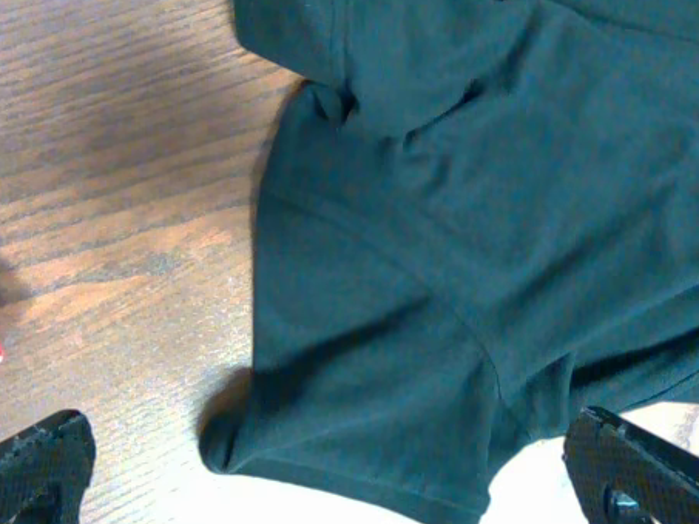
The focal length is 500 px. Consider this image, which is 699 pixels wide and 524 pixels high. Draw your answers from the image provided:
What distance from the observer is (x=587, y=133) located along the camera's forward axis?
30.6 cm

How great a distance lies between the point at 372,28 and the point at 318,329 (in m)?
0.169

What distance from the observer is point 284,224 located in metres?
0.263

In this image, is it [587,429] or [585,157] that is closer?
[587,429]

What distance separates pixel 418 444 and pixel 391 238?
110mm

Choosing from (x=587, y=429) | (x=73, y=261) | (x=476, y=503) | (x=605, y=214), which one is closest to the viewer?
(x=587, y=429)

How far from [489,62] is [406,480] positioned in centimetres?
24.0

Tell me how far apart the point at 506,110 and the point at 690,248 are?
0.454ft

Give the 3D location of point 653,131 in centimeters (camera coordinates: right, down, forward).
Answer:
(18.7, -8.1, 31.3)

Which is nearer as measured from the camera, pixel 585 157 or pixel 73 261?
pixel 73 261

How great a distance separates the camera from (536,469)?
277mm

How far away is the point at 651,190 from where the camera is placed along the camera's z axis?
308 millimetres

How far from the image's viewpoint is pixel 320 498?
0.828 feet

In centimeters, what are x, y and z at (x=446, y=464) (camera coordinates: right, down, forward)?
(5.1, 10.7, 26.6)

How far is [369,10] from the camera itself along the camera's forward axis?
280 millimetres

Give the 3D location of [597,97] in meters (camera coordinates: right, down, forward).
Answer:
(0.152, -0.100, 0.309)

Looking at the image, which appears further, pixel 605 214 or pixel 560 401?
pixel 605 214

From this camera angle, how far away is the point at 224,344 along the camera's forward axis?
251 mm

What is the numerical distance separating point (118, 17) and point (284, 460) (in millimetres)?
244

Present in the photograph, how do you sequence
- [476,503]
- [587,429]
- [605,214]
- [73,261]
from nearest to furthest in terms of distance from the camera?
[587,429] < [73,261] < [476,503] < [605,214]

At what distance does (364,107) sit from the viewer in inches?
10.87

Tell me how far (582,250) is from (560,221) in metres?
0.021

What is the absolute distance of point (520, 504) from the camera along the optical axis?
27.3 cm
